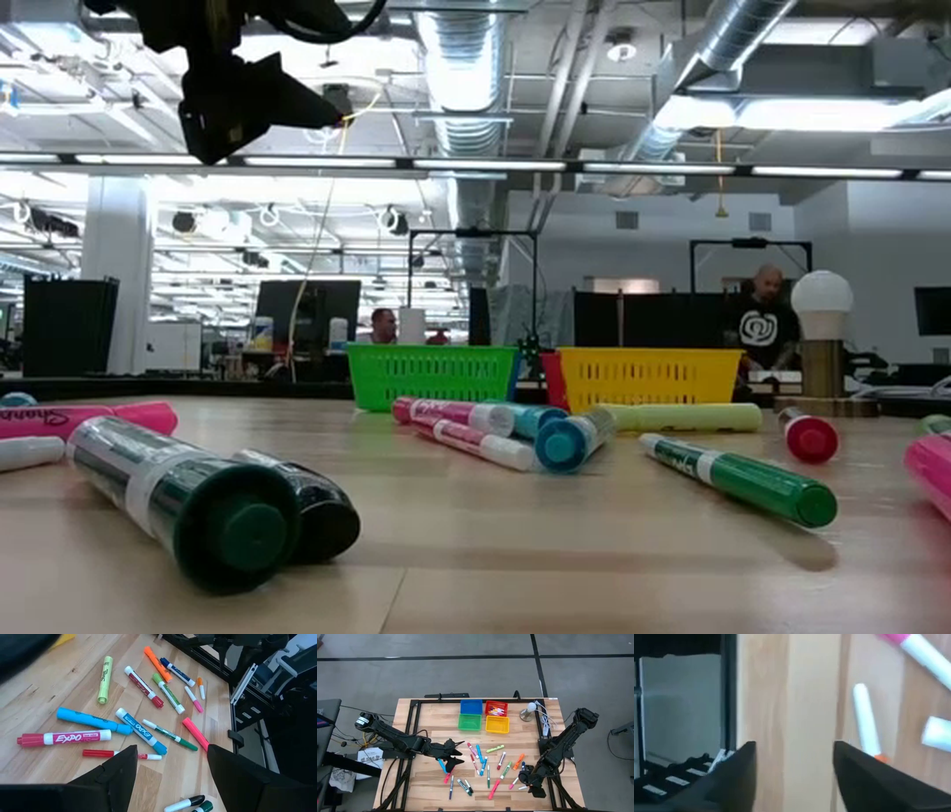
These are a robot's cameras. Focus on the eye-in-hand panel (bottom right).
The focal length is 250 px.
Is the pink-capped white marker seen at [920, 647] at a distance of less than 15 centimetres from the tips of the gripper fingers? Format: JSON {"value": true}
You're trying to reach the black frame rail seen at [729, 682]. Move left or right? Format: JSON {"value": "left"}
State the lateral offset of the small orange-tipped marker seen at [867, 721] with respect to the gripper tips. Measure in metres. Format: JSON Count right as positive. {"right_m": 0.058}
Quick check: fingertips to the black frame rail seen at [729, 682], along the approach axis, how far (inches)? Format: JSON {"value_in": 5.4}
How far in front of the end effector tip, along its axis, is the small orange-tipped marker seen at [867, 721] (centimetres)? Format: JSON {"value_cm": 6.7}
